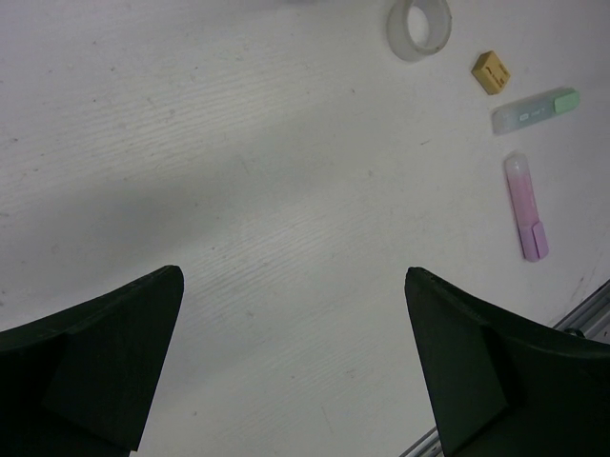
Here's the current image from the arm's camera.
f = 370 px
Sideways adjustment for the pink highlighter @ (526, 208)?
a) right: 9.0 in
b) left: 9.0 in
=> a) right: 9.0 in
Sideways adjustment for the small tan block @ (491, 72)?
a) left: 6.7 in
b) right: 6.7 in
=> b) right: 6.7 in
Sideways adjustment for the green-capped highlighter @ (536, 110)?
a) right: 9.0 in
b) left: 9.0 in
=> a) right: 9.0 in
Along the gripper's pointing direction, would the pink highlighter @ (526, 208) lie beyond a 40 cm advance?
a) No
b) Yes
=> a) No
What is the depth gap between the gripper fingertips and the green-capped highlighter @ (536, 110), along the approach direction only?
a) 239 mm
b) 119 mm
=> a) 239 mm
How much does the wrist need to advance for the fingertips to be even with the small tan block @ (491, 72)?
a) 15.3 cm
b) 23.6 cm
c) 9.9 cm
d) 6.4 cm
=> b) 23.6 cm
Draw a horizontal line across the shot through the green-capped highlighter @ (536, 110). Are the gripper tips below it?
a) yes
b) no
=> a) yes
